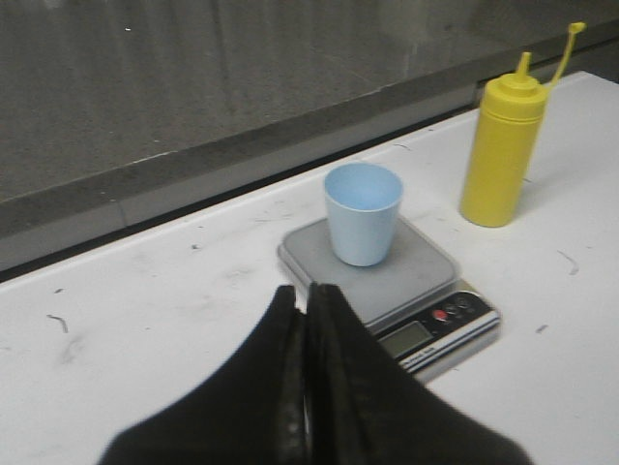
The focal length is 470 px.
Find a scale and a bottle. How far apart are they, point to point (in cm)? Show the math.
Scale: pixel (428, 319), depth: about 44.0 cm
Bottle: pixel (515, 99), depth: about 47.1 cm
Difference across the image: about 22.9 cm
Depth difference = 47.1 - 44.0 = 3.1 cm
Total distance = sqrt(difference across the image^2 + depth difference^2) = sqrt(22.9^2 + 3.1^2) = 23.1 cm
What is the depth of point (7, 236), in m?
0.496
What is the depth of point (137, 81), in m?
0.675
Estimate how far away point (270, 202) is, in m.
0.615
